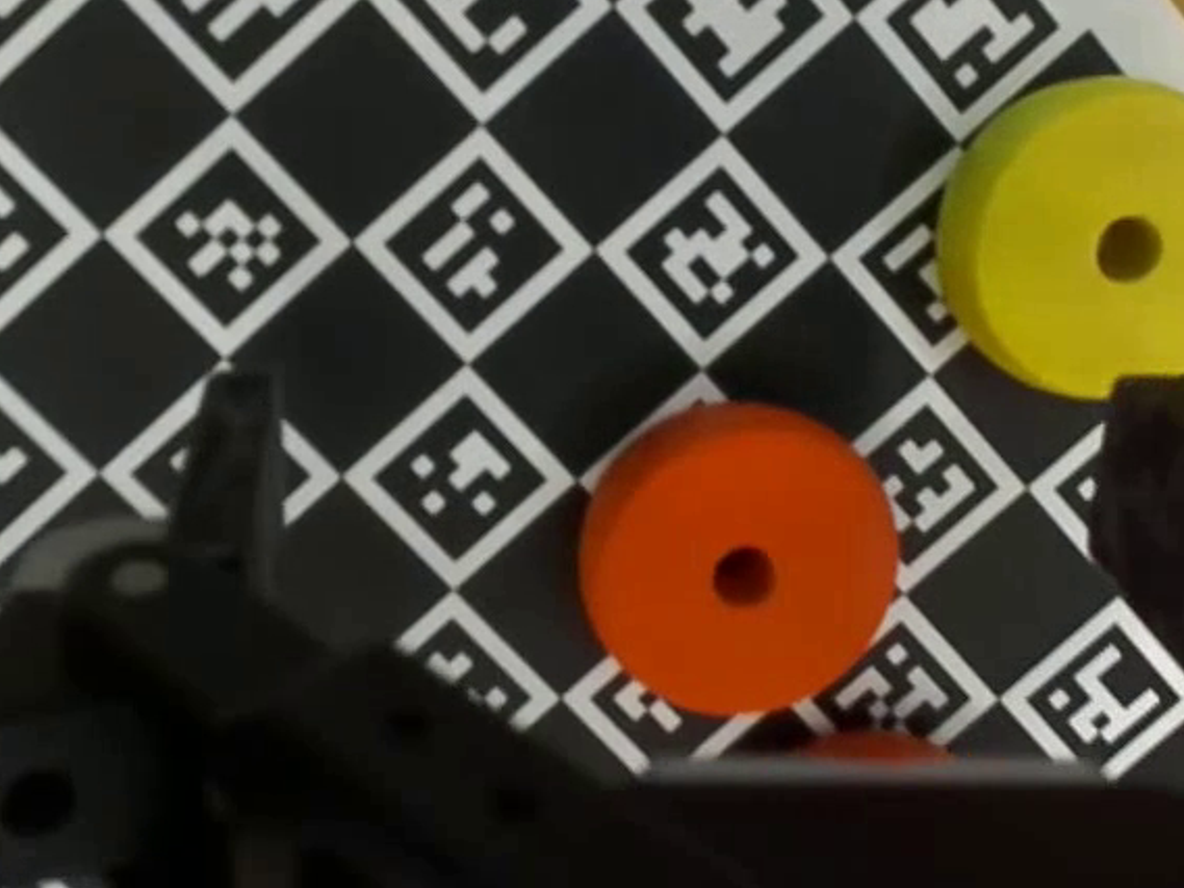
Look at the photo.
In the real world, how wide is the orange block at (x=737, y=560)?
3.7 centimeters
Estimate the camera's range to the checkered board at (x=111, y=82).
16.9 centimeters
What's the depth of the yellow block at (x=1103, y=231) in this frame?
17.8 centimeters
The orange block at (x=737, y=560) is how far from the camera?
18.2 centimeters
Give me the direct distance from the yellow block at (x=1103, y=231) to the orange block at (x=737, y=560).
5.8 centimeters
